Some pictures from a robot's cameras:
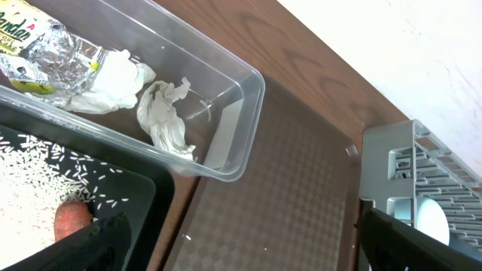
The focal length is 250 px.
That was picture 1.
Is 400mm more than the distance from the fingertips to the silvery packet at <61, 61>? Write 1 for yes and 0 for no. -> 1
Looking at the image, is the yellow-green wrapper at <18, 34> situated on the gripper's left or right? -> Left
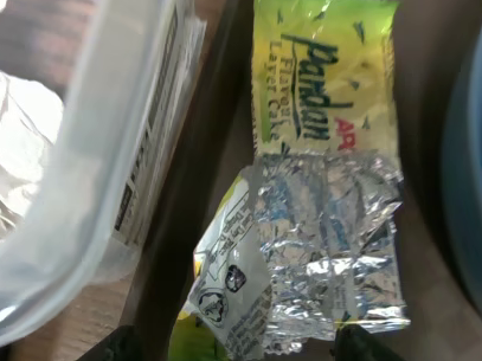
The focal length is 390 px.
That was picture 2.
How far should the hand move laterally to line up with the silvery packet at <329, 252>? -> 33mm right
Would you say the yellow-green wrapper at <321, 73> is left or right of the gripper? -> Right
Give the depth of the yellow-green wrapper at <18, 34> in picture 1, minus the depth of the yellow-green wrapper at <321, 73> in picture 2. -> 84mm
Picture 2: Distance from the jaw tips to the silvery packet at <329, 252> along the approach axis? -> 41mm
